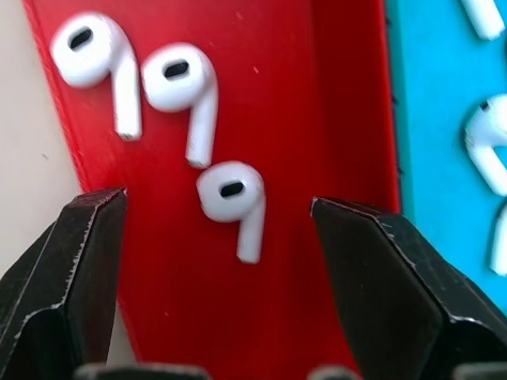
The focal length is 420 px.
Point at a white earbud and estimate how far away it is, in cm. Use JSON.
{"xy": [230, 188], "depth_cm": 10.9}
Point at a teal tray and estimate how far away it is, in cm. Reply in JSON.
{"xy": [446, 71], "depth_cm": 11.1}
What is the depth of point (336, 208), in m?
0.098
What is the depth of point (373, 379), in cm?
7.6
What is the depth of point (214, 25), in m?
0.105
